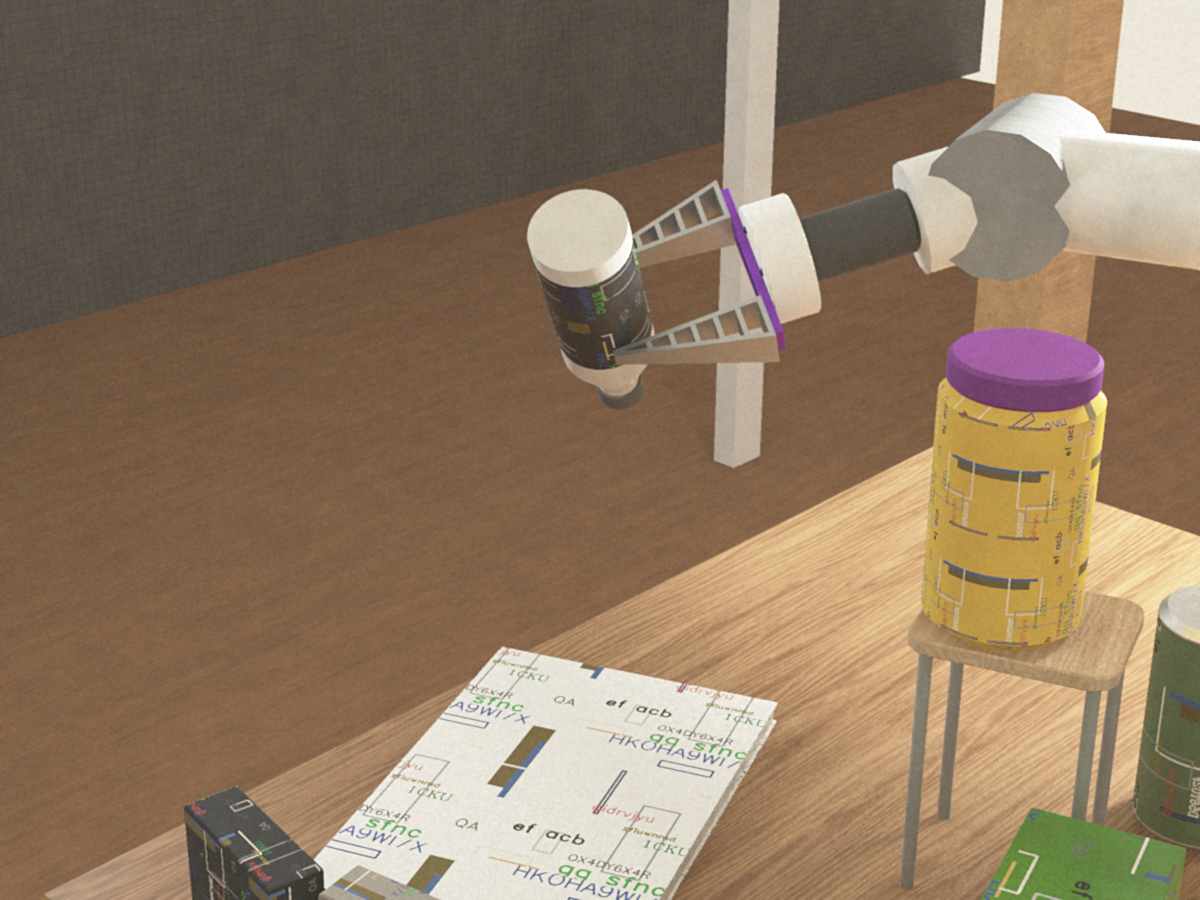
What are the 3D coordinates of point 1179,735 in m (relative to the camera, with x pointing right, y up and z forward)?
(0.285, -0.141, 0.999)

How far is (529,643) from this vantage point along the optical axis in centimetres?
290.9

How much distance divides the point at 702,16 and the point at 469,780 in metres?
4.35

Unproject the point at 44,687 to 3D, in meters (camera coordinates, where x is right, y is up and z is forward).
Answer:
(-0.763, -0.326, 2.787)

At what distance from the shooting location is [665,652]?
120.2 centimetres

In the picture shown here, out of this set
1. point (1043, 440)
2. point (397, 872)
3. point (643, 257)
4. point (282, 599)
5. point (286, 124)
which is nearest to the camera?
point (1043, 440)

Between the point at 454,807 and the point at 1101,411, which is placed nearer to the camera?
the point at 1101,411

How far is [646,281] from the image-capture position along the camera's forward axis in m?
4.36

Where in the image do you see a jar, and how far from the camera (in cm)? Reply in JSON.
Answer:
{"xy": [1013, 488], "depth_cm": 88.2}

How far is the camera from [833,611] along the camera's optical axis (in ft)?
4.10

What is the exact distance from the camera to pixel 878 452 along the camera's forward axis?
3536mm

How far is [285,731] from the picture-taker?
268.8 cm

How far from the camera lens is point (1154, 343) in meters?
4.04

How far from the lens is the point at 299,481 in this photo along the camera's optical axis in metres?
3.41

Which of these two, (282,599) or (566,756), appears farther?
(282,599)

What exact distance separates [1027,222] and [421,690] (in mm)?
1719

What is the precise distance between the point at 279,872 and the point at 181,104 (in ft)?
11.38

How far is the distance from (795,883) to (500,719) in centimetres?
19.9
